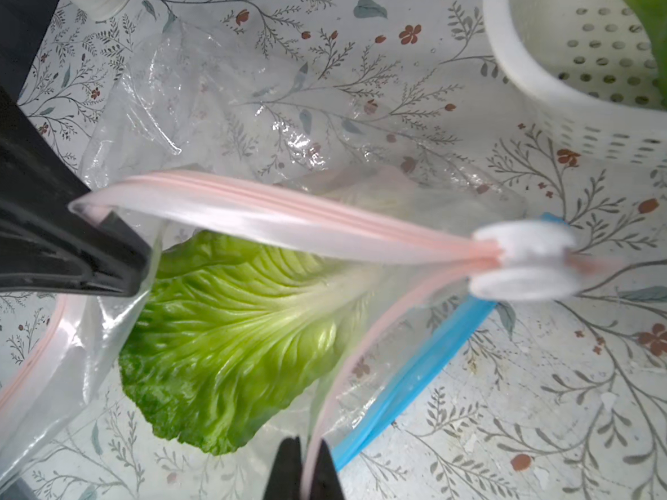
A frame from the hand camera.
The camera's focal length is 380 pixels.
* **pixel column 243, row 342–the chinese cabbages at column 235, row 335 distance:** 0.4 cm
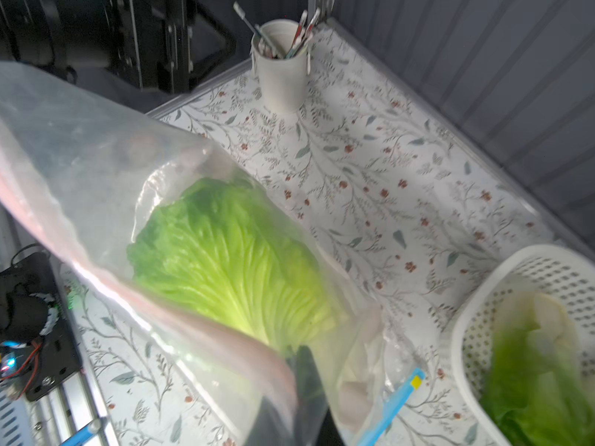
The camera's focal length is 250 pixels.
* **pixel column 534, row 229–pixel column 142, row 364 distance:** 65.6 cm
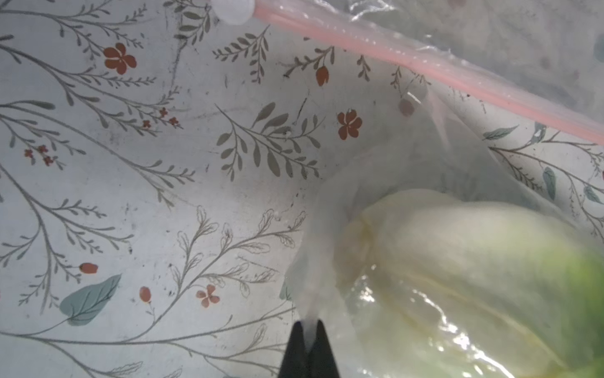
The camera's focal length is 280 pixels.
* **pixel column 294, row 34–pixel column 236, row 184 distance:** 8.7 cm
